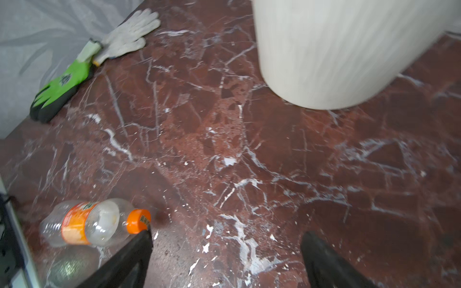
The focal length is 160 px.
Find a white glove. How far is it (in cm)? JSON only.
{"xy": [124, 40], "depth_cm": 45.2}
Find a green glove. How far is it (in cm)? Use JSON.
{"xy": [58, 91], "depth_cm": 41.9}
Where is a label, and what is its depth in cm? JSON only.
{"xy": [72, 228], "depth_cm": 22.2}
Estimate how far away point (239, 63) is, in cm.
33.9
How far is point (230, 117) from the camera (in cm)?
29.8
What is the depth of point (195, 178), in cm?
27.1
